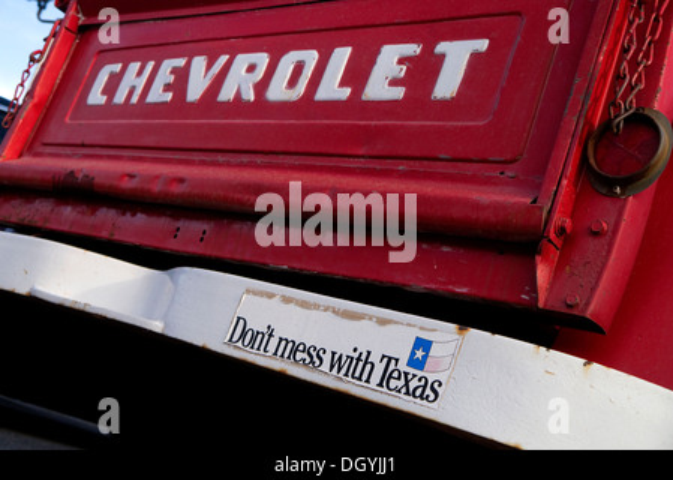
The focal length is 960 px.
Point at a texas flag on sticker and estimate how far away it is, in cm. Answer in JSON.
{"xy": [432, 356], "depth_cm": 133.6}
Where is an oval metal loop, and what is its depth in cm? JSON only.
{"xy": [636, 176], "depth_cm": 140.6}
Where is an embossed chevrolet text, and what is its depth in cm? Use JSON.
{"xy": [282, 75], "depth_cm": 188.9}
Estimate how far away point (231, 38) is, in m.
2.033
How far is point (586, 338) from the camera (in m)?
1.455
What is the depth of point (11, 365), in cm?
223.1
